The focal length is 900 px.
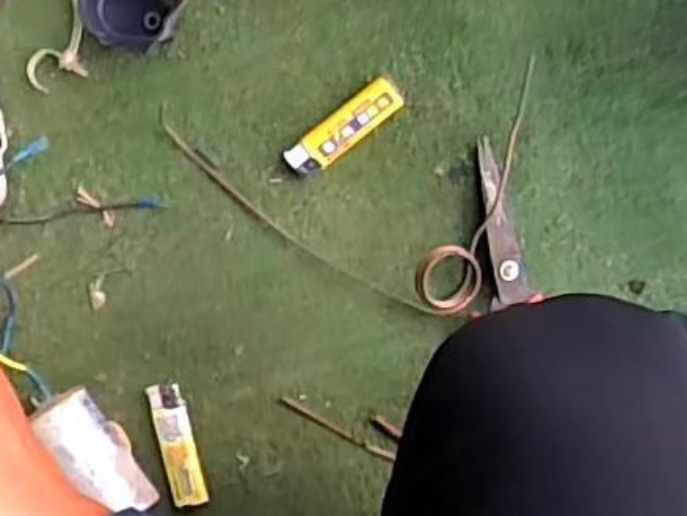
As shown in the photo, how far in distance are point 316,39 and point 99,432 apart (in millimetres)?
288

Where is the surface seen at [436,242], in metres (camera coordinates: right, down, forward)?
(0.061, -0.010, 0.590)

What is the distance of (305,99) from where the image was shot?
581mm

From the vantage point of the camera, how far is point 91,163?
1.955 ft

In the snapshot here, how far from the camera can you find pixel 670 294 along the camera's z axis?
2.020 feet

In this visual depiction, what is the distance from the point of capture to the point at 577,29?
1.836 ft

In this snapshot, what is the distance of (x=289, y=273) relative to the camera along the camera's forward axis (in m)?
0.590

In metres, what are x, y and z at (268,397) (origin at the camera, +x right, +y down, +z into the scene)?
(-0.049, 0.092, 0.595)

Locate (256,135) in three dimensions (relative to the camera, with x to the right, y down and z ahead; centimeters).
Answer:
(-5.7, -8.0, 58.6)

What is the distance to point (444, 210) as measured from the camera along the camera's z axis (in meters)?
0.587

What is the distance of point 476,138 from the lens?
1.895 feet

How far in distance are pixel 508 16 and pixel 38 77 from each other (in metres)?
0.308

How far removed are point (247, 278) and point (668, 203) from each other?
0.281m

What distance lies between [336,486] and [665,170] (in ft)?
0.987

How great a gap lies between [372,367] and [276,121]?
0.174 metres

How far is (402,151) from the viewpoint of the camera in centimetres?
58.3

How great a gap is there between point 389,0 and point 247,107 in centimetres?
11.4

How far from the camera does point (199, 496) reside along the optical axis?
23.46 inches
